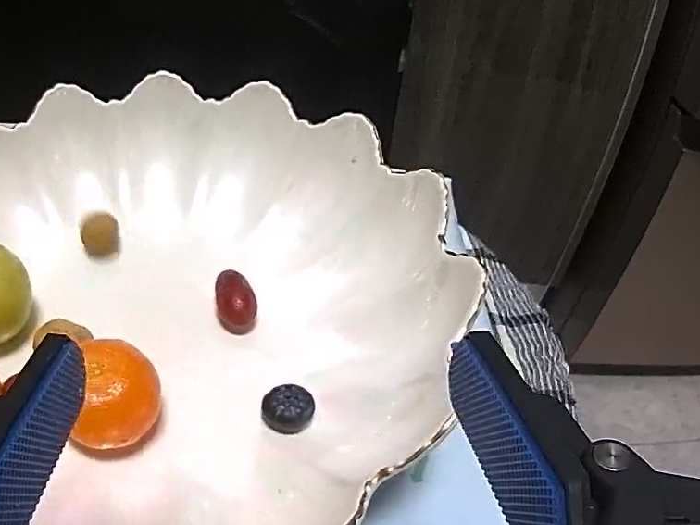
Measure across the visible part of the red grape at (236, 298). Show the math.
Real span ≈ 3.0 cm
Opposite edges: (236, 271), (236, 334)
Span in the image = 334 - 271 = 63 px
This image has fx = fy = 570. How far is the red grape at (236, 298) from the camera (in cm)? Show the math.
Depth = focal length * real span / span in the image = 570 * 3.0 / 63 = 27.1 cm
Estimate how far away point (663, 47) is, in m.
0.585
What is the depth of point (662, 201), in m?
0.591
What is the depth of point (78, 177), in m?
0.322
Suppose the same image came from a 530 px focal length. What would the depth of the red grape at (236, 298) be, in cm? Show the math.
Depth = focal length * real span / span in the image = 530 * 3.0 / 63 = 25.2 cm
